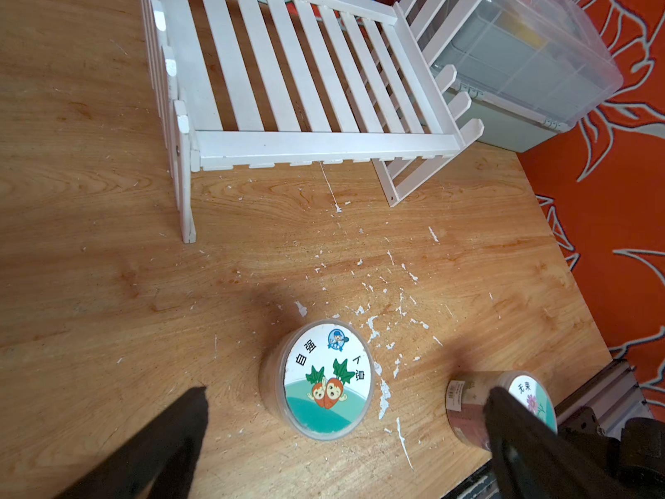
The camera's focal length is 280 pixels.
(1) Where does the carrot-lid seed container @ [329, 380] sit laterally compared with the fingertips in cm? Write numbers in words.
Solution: left by one centimetre
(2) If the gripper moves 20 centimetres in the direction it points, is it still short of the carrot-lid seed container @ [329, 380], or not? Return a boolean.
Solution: false
